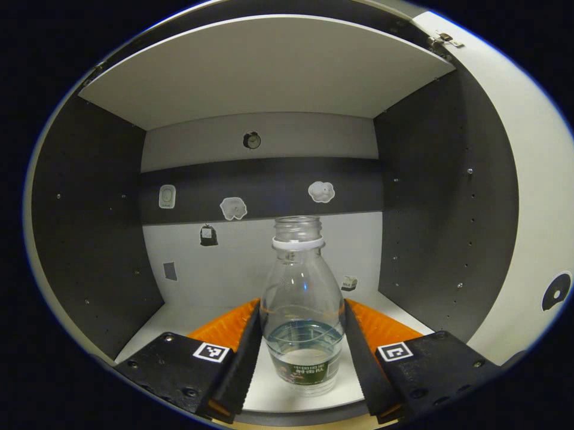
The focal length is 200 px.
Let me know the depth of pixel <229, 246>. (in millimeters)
323 millimeters.
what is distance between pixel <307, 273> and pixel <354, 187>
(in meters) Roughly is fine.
0.26 meters.
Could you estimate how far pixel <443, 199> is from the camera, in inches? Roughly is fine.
7 inches.
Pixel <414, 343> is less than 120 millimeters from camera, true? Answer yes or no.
Yes.
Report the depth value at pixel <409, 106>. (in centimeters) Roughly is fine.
22 centimeters.
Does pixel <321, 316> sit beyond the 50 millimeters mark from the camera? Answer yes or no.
Yes.
